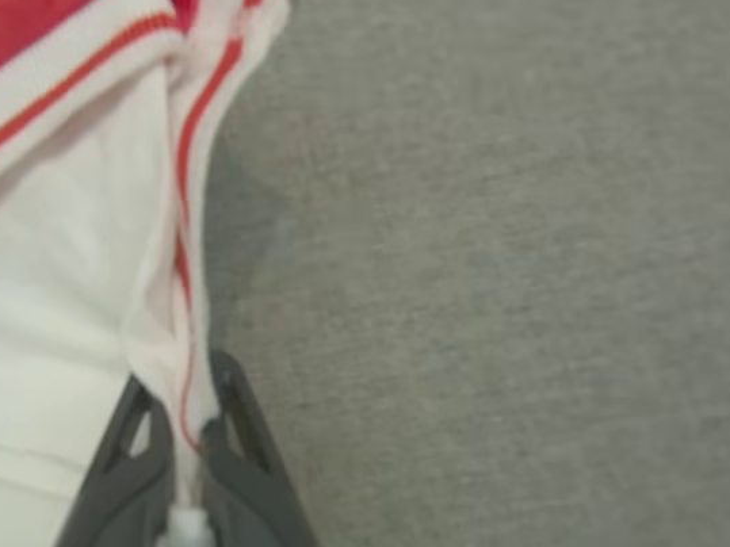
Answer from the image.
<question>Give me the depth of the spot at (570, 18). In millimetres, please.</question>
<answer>About 180 mm.</answer>
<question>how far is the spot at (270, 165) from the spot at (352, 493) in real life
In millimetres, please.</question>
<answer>About 74 mm.</answer>
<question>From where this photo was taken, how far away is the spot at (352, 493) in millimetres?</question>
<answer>About 124 mm.</answer>
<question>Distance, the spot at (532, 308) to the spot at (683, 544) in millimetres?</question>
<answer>About 49 mm.</answer>
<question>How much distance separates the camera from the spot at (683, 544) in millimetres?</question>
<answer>About 128 mm.</answer>
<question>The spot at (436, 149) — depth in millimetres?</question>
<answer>About 159 mm.</answer>
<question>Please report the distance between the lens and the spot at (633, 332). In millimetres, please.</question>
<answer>About 144 mm.</answer>
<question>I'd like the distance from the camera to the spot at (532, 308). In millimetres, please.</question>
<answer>About 144 mm.</answer>
